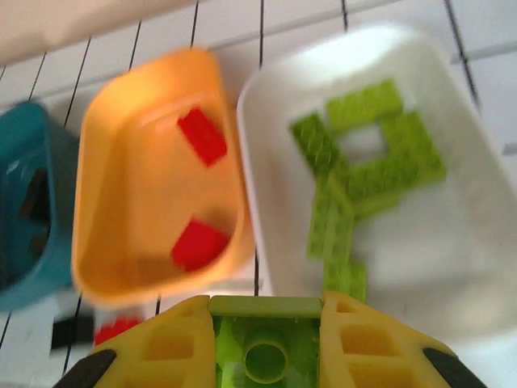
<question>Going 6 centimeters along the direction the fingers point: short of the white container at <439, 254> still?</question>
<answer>yes</answer>
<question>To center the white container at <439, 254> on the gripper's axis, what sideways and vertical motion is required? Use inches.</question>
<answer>In the gripper's frame, pointing the fingers straight at the white container at <439, 254> calls for a shift of 5.3 inches to the right and 2.9 inches down.</answer>
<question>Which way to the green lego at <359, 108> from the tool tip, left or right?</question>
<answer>Looks like right.</answer>
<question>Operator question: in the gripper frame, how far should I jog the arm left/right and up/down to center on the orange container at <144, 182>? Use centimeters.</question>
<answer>The gripper should go 13.2 centimeters to the left and 7.3 centimeters down.</answer>
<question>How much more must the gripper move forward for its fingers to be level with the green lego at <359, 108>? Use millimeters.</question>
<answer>221 millimeters.</answer>
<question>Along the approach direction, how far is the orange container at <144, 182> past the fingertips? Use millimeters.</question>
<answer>Still 262 millimeters.</answer>
